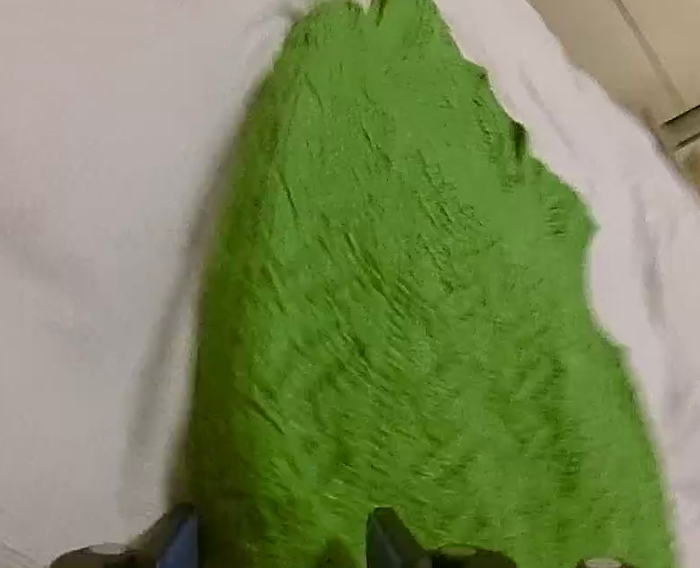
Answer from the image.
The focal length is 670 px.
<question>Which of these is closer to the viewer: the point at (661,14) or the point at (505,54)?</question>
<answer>The point at (505,54).</answer>
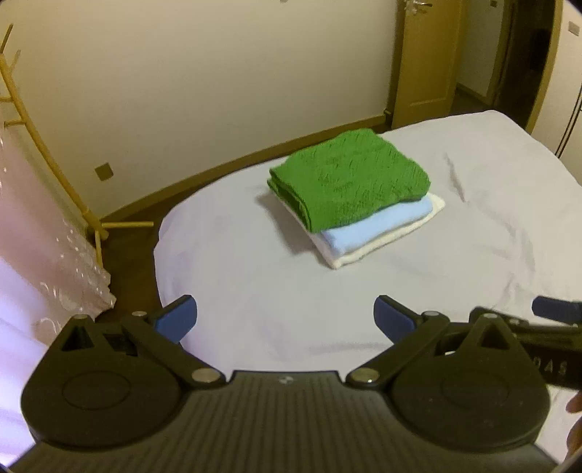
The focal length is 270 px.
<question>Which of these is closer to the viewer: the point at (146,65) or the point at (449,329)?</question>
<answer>The point at (449,329).</answer>
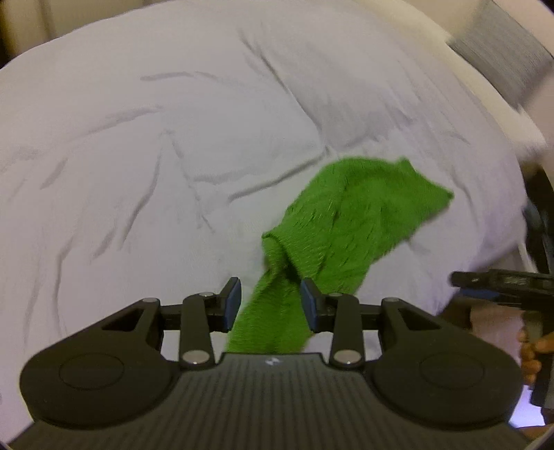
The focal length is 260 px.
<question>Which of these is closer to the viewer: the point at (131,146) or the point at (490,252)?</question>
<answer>The point at (131,146).</answer>
